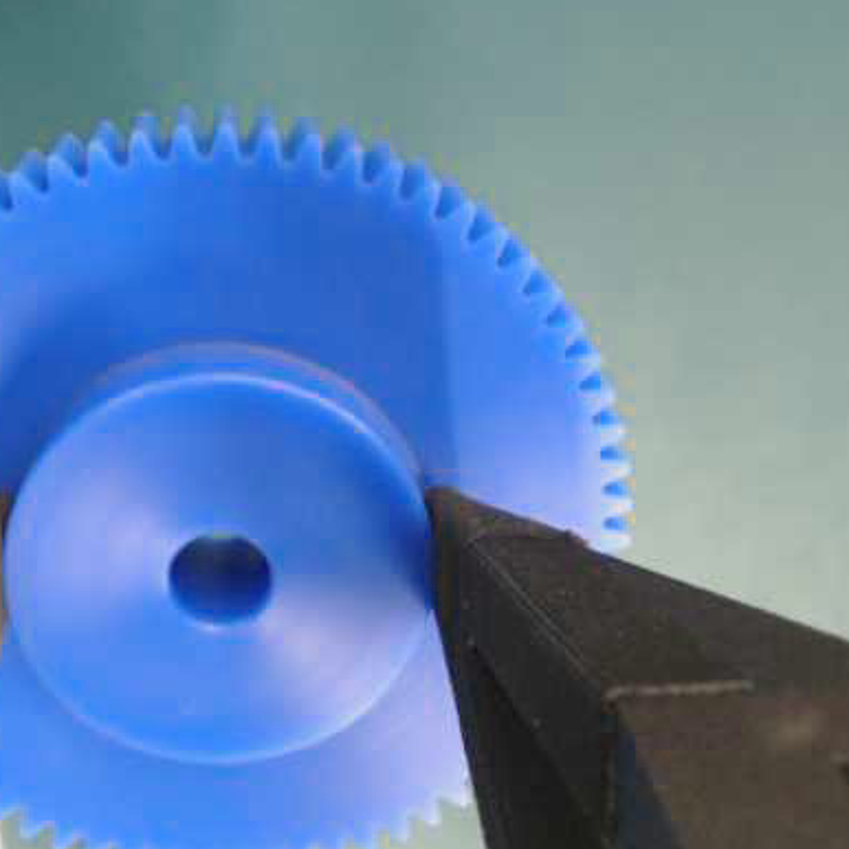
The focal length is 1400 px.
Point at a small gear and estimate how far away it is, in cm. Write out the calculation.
Location: (221, 579)
Edge pixels: (8, 813), (401, 164)
Span in pixels = sqrt((401 - 8)^2 + (813 - 164)^2) = 759 px
Real span: about 9.6 cm
Depth = focal length * real span / span in pixels = 1400 * 9.6 / 759 = 17.7 cm
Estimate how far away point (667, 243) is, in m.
0.295
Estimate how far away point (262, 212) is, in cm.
16.2
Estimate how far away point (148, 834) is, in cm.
18.3
